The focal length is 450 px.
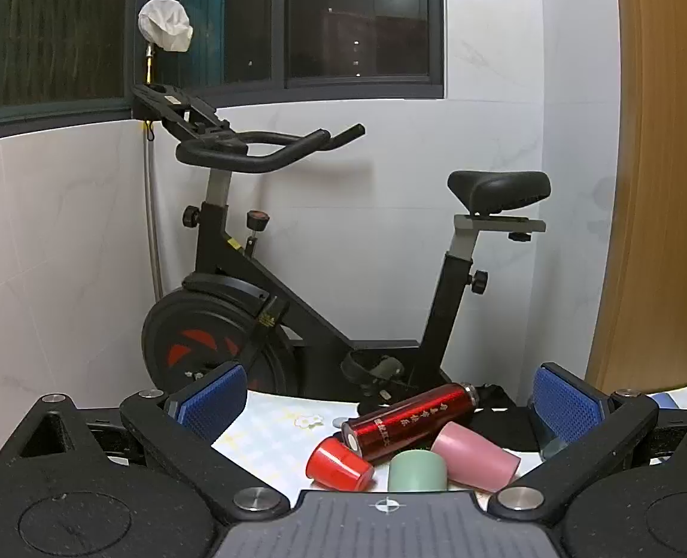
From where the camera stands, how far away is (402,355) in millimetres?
1013

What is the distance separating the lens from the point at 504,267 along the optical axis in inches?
46.41

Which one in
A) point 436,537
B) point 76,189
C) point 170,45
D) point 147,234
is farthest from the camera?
point 147,234

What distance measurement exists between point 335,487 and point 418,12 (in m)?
1.10

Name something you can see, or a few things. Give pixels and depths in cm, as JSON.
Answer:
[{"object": "bottle", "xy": [412, 421], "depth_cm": 55.0}, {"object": "pink cup", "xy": [474, 457], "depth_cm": 46.9}, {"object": "green cup", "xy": [418, 470], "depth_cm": 44.8}, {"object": "red cup", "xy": [339, 464], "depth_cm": 48.4}]

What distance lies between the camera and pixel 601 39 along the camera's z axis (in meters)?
0.55

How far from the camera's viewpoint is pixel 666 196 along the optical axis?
0.50 meters

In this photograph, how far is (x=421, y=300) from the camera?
1.23m

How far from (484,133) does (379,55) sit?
35.1cm

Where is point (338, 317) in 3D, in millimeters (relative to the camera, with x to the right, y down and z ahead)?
(-15, 110, 1293)

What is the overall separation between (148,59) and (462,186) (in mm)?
1040

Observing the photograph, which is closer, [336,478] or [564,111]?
[336,478]

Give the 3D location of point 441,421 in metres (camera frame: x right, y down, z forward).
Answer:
(0.126, 0.188, 0.563)

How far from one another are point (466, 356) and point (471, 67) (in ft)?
2.67

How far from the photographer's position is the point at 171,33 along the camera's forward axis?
1.10m

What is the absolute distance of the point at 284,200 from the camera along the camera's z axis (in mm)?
1226

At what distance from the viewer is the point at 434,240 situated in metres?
1.17

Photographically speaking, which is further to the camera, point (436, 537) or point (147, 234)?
point (147, 234)
